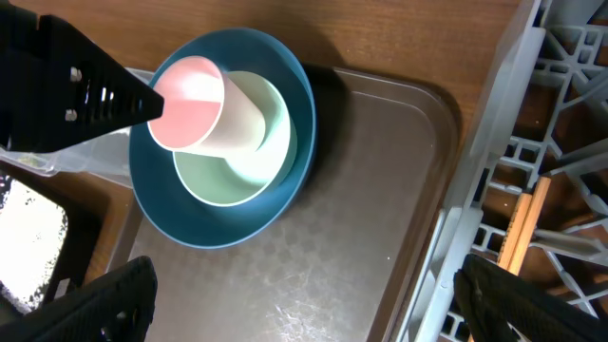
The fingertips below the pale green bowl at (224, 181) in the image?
yes

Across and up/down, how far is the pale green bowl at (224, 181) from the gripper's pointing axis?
75mm left / 62mm down

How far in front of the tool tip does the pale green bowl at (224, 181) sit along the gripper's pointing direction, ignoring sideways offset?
about 192mm

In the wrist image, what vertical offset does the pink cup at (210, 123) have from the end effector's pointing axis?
6mm up

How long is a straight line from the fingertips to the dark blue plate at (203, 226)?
about 220mm

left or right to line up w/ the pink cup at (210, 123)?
left

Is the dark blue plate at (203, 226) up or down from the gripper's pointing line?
down

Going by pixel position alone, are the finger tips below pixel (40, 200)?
yes

